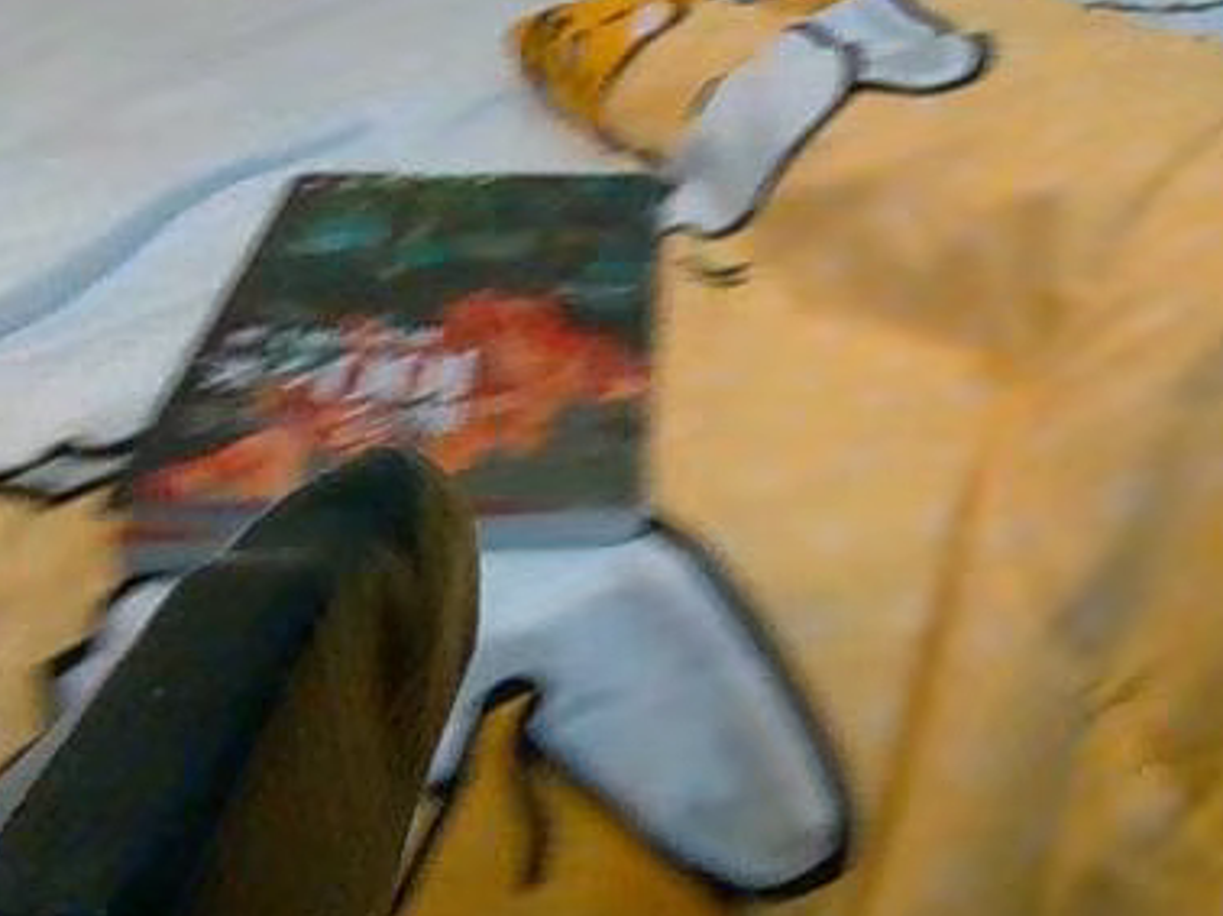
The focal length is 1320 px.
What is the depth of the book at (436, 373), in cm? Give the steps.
Real span: about 13.8 cm
Edges: (179, 373), (648, 373)
Span in the image = 648 - 179 = 469 px
Depth = focal length * real span / span in the image = 1320 * 13.8 / 469 = 38.8 cm
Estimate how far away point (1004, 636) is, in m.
0.296
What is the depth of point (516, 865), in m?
0.307
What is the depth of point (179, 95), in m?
0.693
